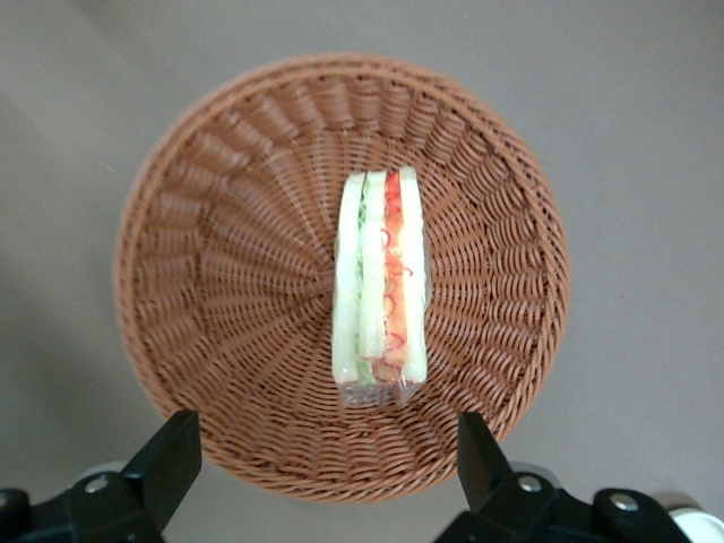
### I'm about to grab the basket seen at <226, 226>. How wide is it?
29.2 cm

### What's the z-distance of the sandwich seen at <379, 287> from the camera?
22.6 cm

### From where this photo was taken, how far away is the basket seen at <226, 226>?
31.9 cm

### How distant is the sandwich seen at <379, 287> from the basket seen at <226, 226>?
14.9 cm

